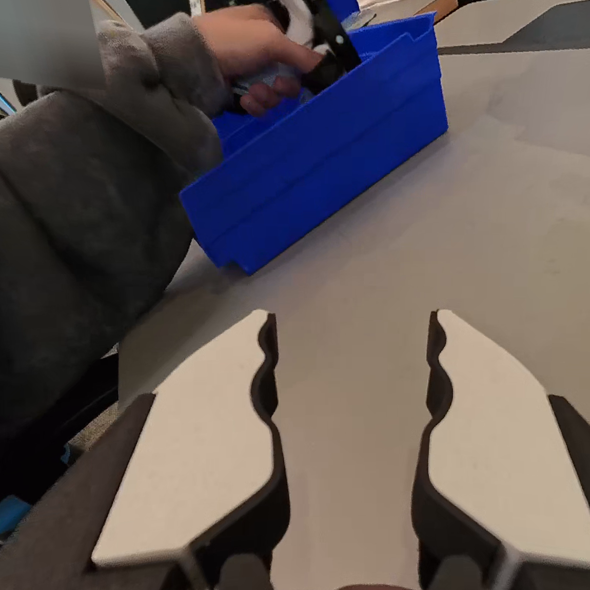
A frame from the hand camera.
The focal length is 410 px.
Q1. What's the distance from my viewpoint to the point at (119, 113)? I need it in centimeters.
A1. 37.4 cm

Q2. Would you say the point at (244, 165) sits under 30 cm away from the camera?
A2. no

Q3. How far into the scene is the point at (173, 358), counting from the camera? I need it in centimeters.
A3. 39.2 cm

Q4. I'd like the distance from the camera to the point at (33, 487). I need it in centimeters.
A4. 47.4 cm

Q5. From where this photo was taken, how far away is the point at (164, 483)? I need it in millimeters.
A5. 72 mm

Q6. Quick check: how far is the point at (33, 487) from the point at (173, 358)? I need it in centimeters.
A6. 24.3 cm

